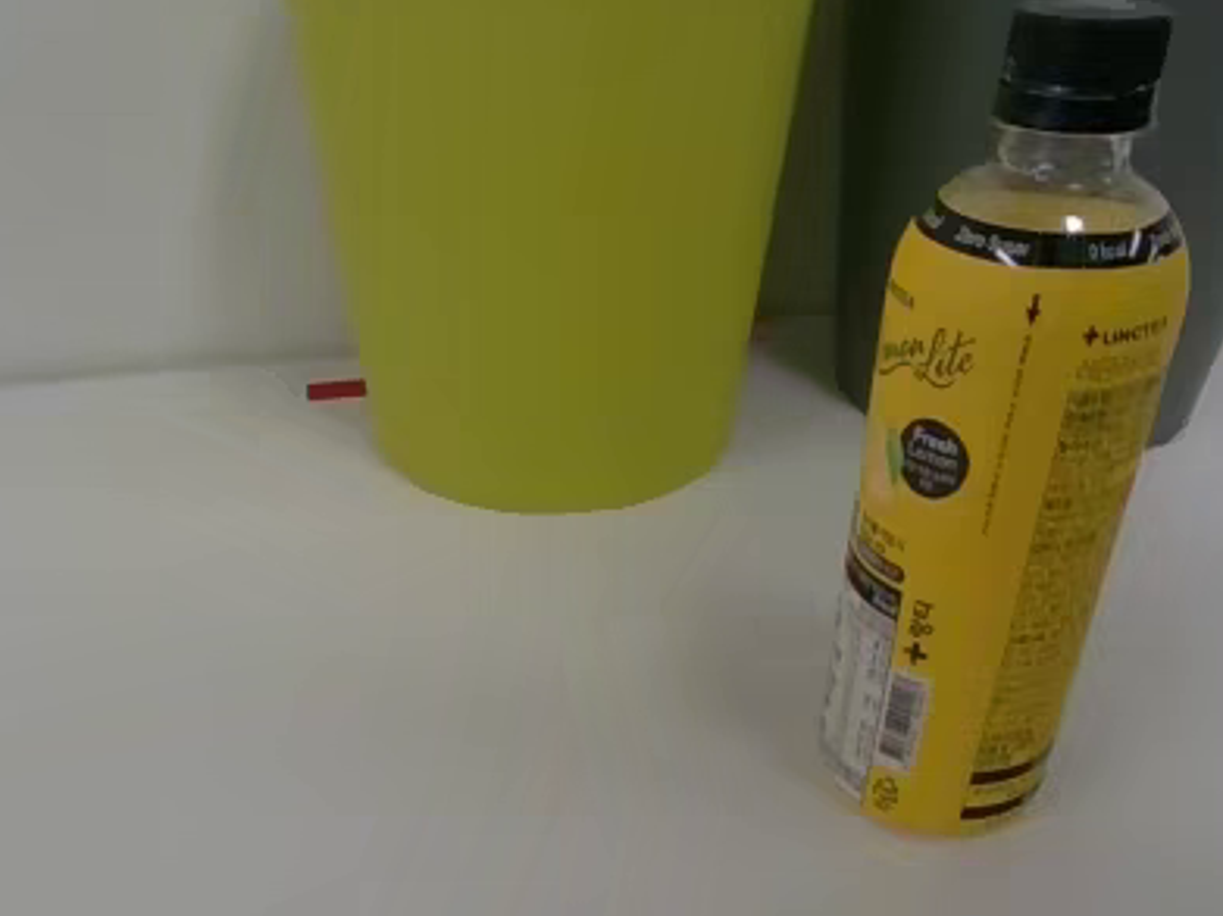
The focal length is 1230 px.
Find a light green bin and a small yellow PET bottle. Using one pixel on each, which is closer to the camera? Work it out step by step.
Light green bin: at (545, 145), depth ≈ 39.2 cm
Small yellow PET bottle: at (1014, 429), depth ≈ 26.6 cm
Compare the depths: 26.6 < 39.2
Answer: small yellow PET bottle
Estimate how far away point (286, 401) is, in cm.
57.8
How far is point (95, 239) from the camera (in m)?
0.567
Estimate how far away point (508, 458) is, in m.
0.471
